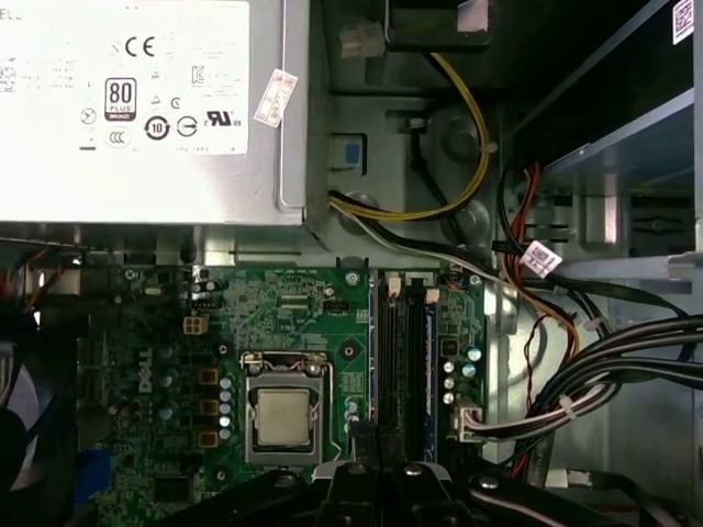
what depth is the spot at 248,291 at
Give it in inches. Approximately 10.2 in.
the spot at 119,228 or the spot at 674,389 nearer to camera Pretty sure it's the spot at 119,228.
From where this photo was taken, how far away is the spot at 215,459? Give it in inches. I'd say 10.1 in.
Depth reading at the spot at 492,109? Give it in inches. Approximately 10.4 in.
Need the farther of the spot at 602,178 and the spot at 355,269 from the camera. It would be the spot at 355,269.
